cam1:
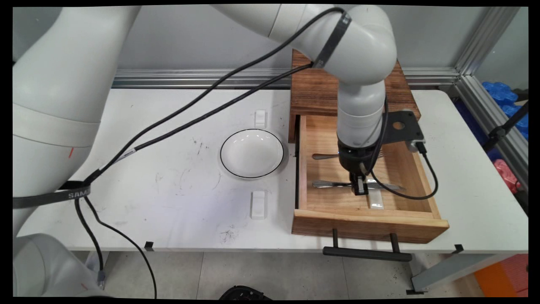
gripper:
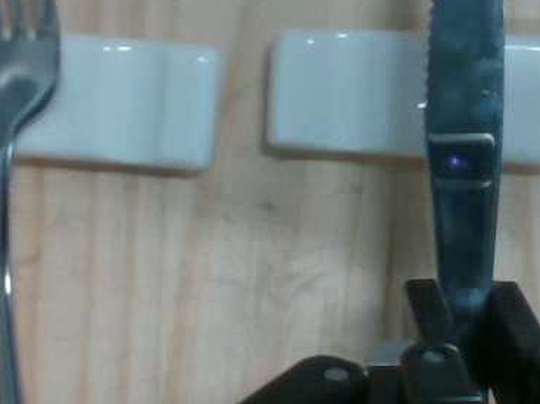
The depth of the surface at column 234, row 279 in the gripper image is 25.3 centimeters.
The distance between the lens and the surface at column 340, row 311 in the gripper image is 25.1 centimeters.
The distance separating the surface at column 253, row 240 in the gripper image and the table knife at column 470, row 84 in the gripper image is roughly 9.6 centimeters.
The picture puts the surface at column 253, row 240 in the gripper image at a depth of 25.2 centimeters.
